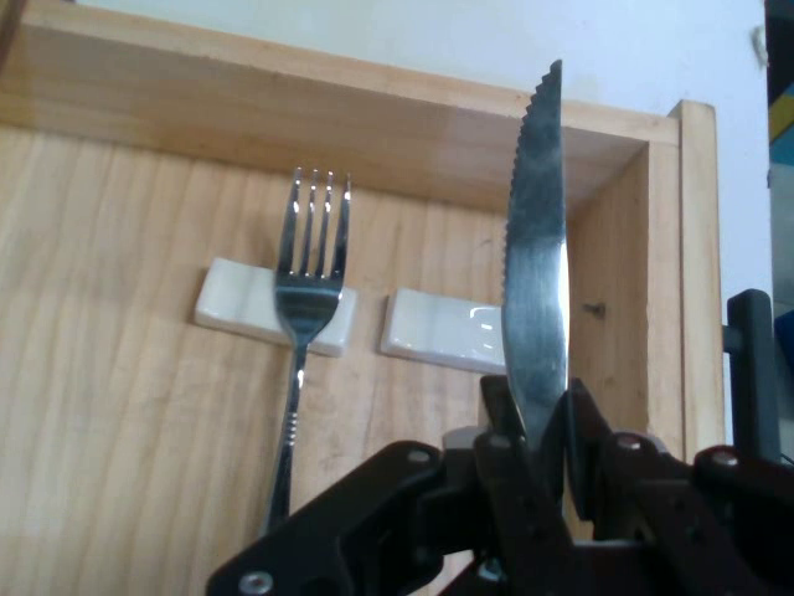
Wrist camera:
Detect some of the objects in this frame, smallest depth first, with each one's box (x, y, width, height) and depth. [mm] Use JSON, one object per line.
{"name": "silver fork", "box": [261, 168, 90, 367], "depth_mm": 358}
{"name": "wooden drawer", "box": [0, 0, 723, 594], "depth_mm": 399}

